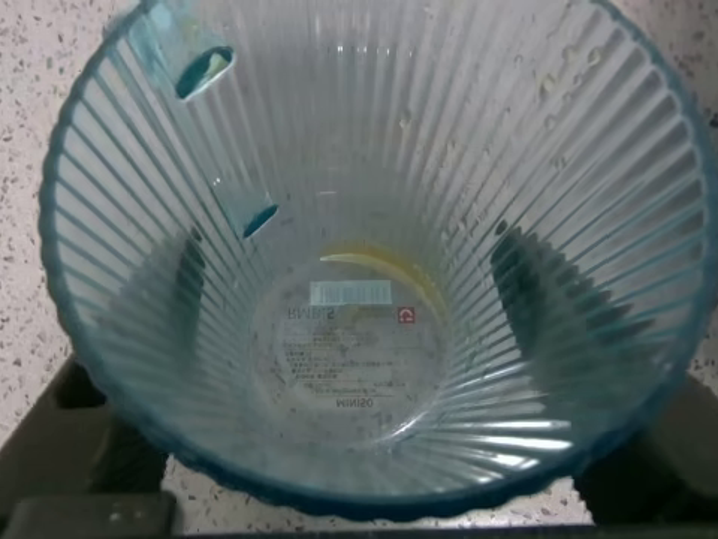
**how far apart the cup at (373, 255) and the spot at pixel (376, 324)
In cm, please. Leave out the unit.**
2.2

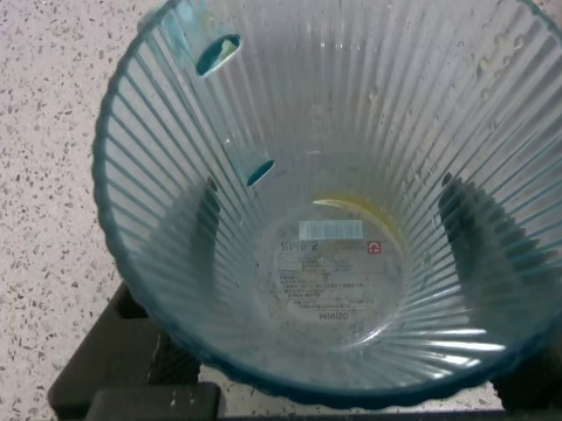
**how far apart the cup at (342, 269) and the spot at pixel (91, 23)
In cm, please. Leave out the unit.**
19.9

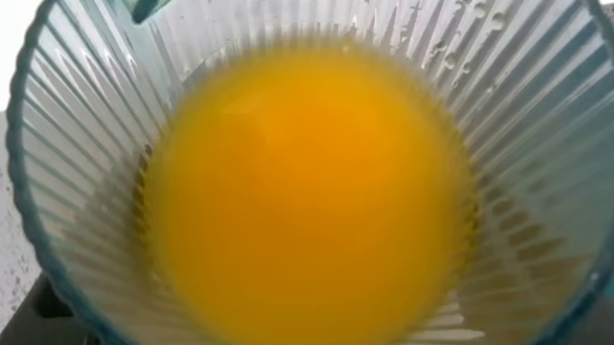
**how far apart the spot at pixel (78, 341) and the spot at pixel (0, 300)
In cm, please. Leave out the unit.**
25.4

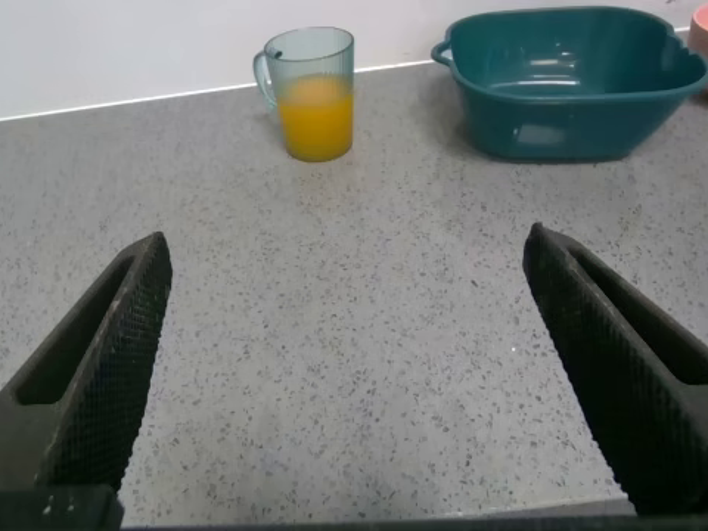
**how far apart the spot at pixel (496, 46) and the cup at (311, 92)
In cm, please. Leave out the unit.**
24.2

